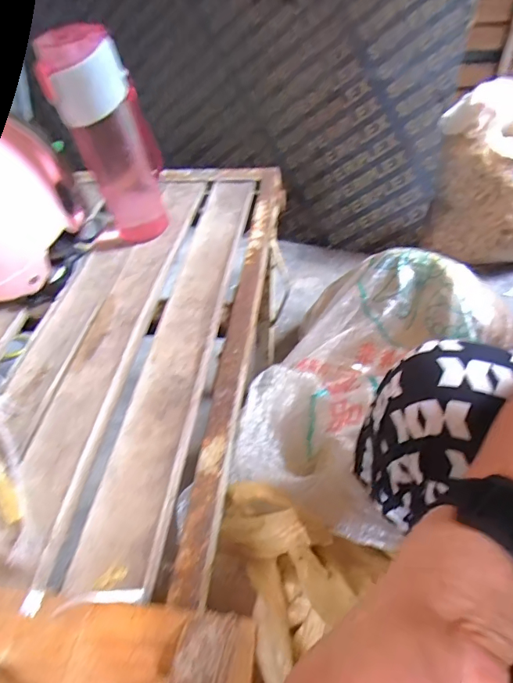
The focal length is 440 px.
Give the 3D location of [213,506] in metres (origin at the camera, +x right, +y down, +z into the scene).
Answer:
(-0.033, 0.125, 0.330)

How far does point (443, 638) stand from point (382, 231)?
1.13m

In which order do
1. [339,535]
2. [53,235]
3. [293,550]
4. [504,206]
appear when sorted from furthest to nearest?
[504,206]
[53,235]
[339,535]
[293,550]

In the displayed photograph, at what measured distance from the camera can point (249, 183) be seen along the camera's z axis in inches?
25.31

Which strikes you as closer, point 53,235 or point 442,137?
point 53,235

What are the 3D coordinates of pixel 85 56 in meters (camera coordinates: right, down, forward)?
(-0.165, -0.276, 0.424)

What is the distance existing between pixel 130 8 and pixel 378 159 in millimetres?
726

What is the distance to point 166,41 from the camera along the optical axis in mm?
1136

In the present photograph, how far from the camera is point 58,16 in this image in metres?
1.23

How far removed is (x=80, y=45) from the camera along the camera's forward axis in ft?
1.37

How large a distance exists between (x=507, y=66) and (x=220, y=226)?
4.865 feet

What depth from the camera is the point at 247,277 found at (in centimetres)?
51.0

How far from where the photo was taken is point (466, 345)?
33.6 cm

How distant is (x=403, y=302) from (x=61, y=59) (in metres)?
0.58

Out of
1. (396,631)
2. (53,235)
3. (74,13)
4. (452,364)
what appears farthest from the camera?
(74,13)

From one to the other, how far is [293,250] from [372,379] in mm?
732

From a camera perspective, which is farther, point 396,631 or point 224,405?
point 224,405

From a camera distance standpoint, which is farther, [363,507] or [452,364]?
[363,507]

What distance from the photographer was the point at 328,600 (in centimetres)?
35.1

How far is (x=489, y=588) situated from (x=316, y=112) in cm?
112.4

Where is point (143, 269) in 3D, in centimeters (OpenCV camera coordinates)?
(-13.4, -8.5, 51.8)

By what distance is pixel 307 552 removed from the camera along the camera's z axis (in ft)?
1.22

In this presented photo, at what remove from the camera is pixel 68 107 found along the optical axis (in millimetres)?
451
